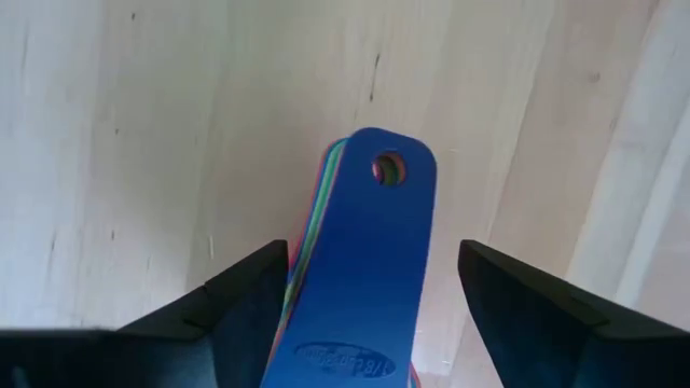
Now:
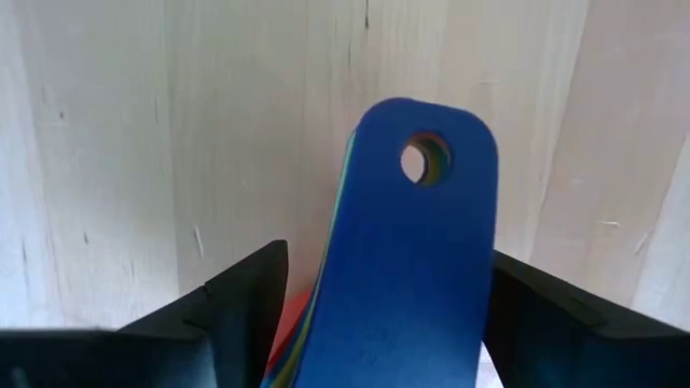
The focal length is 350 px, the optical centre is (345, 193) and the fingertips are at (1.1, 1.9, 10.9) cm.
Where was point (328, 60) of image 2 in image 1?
[339, 116]
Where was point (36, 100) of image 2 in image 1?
[97, 117]
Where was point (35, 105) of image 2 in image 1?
[95, 120]
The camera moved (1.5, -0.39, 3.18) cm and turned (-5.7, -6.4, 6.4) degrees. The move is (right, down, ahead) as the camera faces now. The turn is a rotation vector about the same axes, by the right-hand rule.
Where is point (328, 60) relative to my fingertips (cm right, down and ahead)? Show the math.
Same point in image 1: (339, 116)
Lens distortion: small
Corrected for the turn = (339, 116) rotated by (5.7, 6.4, -6.4) degrees = (368, 77)
Shift in x = 368 − 328 = 40 px
Pixels from centre = 368 − 345 = 23 px
Depth = (focal length × move right − pixels from centre × move ahead) / shift = (350 × 1.5 − 23 × 3.18) / 40 = (525 − 73.14) / 40 = 451.86 / 40 = 11.3 cm
Right of the camera = (x − centre x) × depth / focal length = (328 − 345) × 11.3 / 350 = -0.5 cm
Down from the camera = (y − centre y) × depth / focal length = (60 − 193) × 11.3 / 350 = -4.3 cm
Offset = (right, down, depth) − fingertips = (-0.5, -4.3, 11.3) − (1.1, 1.9, 10.9) = (-1.6, -6.2, 0.4) cm
Between the fingers? no
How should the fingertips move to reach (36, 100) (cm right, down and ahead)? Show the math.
Same point in image 1: (97, 117)
Lens distortion: small
Corrected for the turn = (97, 117) rotated by (5.7, 6.4, -6.4) degrees = (139, 111)
Shift in x = 139 − 36 = 103 px
Pixels from centre = 139 − 345 = -206 px
Depth = (focal length × move right − pixels from centre × move ahead) / shift = (350 × 1.5 − (-206) × 3.18) / 103 = (525 − (-655.08)) / 103 = 1180.08 / 103 = 11.5 cm
Right of the camera ≈ -10.3 cm
Down from the camera ≈ -3.1 cm
Offset = (right, down, depth) − fingertips = (-10.3, -3.1, 11.5) − (1.1, 1.9, 10.9) = (-11.4, -5.0, 0.6) cm
Between the fingers? no
